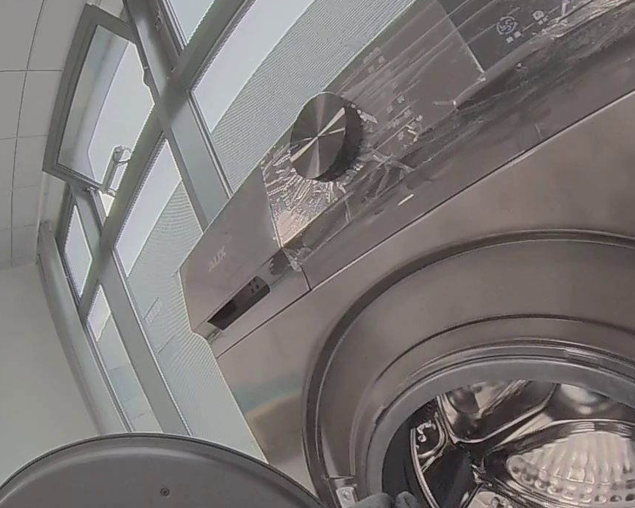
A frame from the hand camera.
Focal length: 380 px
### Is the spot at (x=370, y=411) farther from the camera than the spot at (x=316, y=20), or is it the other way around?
Between the spot at (x=370, y=411) and the spot at (x=316, y=20), the one lying at greater depth is the spot at (x=316, y=20).

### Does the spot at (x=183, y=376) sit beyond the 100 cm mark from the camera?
yes

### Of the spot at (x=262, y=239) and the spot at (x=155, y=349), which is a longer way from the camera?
Of the spot at (x=262, y=239) and the spot at (x=155, y=349), the more remote from the camera is the spot at (x=155, y=349).

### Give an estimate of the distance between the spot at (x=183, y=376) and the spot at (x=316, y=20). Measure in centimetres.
The 3D distance between the spot at (x=183, y=376) and the spot at (x=316, y=20) comes to 195.5 cm.

